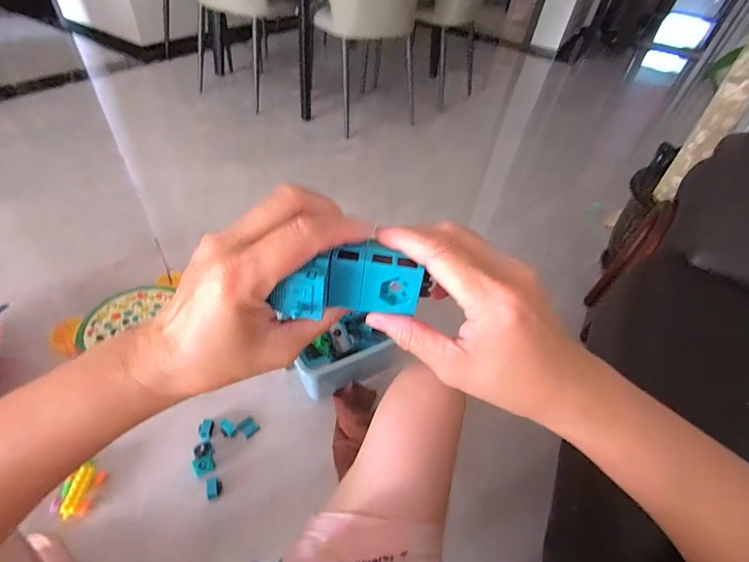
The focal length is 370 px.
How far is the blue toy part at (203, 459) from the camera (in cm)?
75.0
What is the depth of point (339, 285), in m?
0.188
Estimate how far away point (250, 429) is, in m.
0.812
